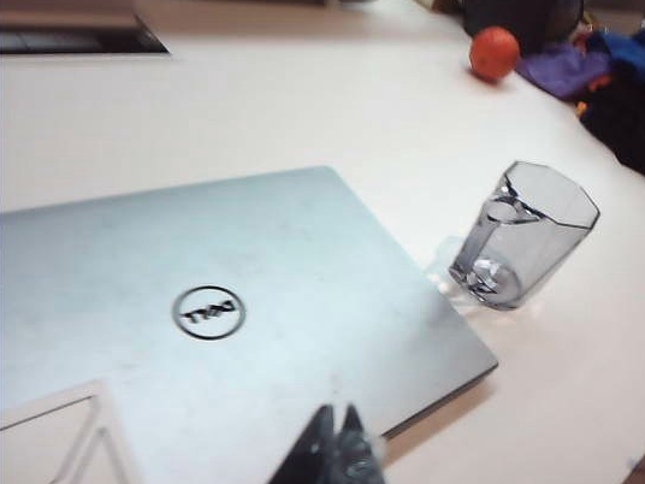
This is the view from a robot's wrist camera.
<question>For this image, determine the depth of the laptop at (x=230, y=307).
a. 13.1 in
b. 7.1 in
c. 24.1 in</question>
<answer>a. 13.1 in</answer>
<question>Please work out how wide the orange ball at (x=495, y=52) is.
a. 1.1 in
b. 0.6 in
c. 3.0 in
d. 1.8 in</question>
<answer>c. 3.0 in</answer>
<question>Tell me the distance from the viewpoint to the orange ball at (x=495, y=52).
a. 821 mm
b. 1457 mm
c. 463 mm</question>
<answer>a. 821 mm</answer>
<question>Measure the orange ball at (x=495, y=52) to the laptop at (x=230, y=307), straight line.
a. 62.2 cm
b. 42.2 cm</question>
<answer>a. 62.2 cm</answer>
